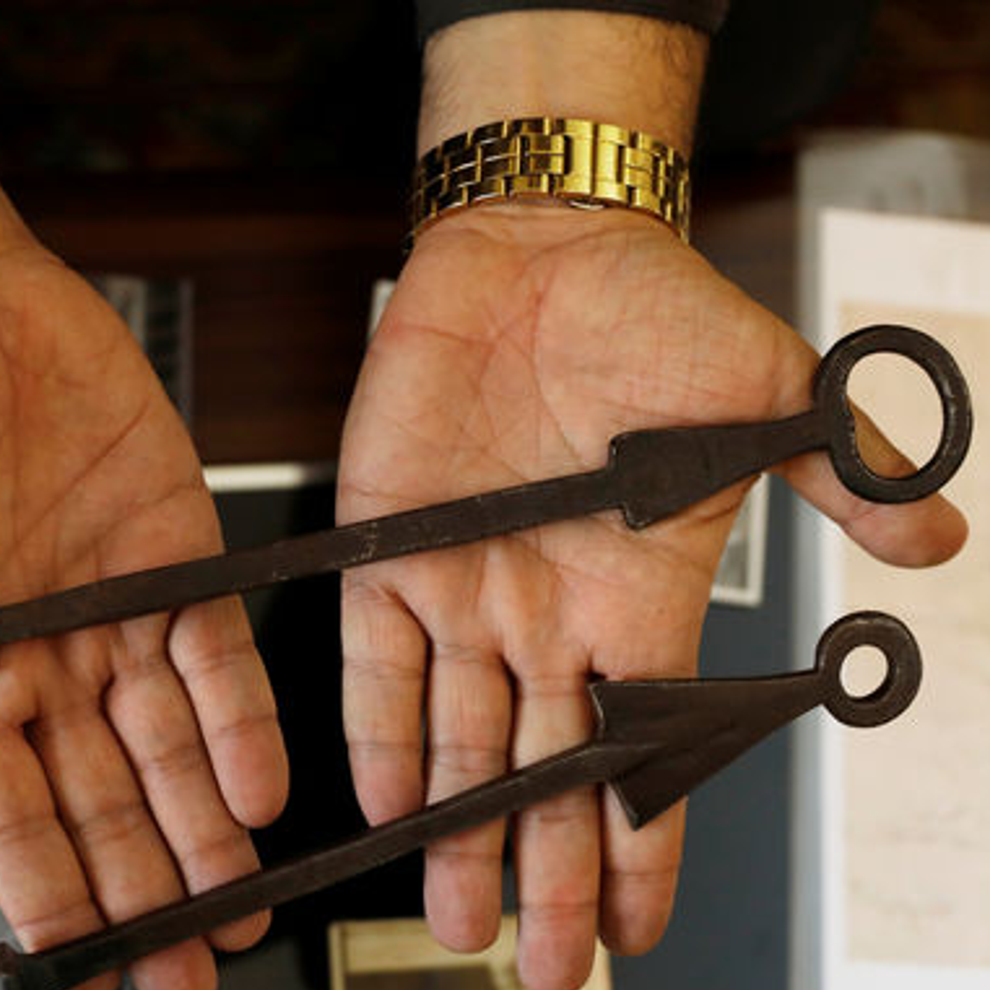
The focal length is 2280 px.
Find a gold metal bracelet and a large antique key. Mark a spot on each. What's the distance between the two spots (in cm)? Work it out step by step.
Gold metal bracelet: pixel (552, 170), depth: about 58.2 cm
Large antique key: pixel (492, 513), depth: about 55.8 cm
Gap in the image plane: about 9.1 cm
Depth gap = 58.2 - 55.8 = 2.4 cm
Straight-line distance = sqrt(gap in the image plane^2 + depth gap^2) = sqrt(9.1^2 + 2.4^2) = 9.4 cm
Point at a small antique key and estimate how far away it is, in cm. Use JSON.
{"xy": [617, 760], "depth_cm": 55.5}
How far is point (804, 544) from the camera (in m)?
0.668
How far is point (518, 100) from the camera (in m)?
0.589
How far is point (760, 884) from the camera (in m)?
0.656
